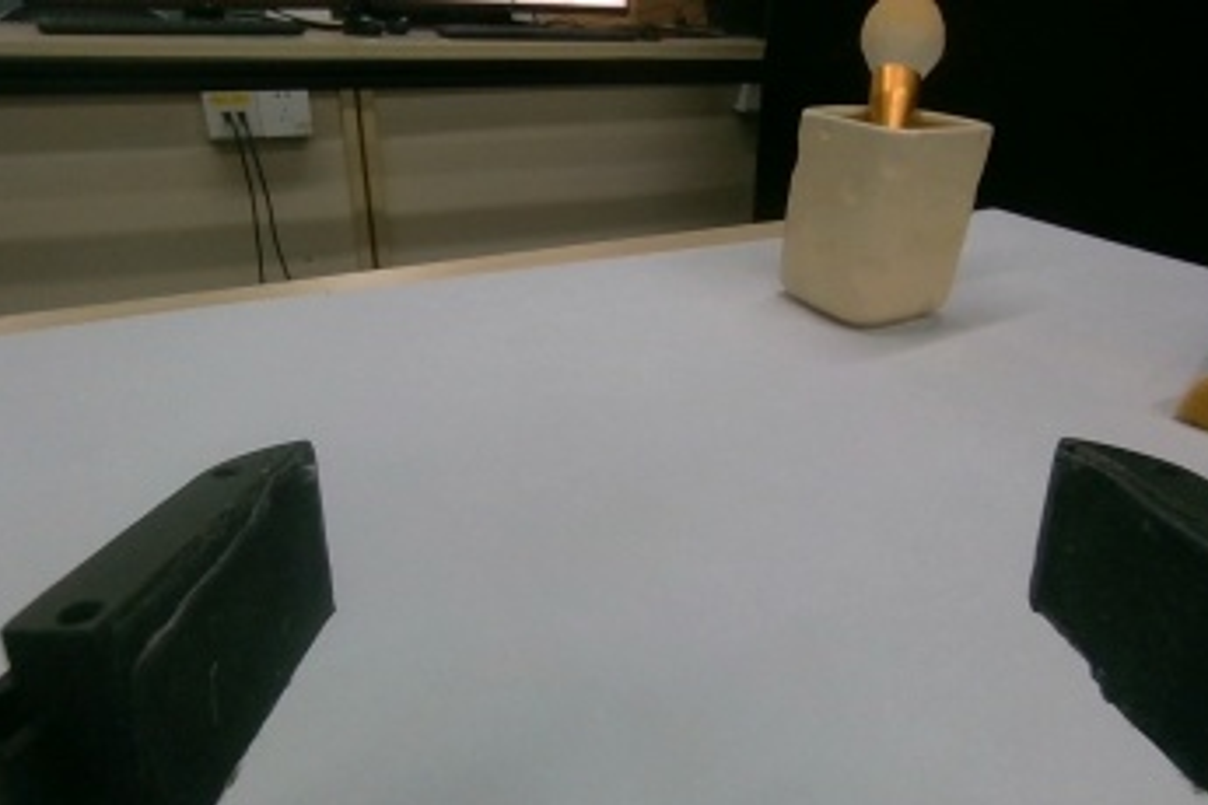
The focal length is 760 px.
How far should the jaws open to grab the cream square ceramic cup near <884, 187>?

9.8 cm

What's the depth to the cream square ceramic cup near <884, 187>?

Depth: 38.9 cm.

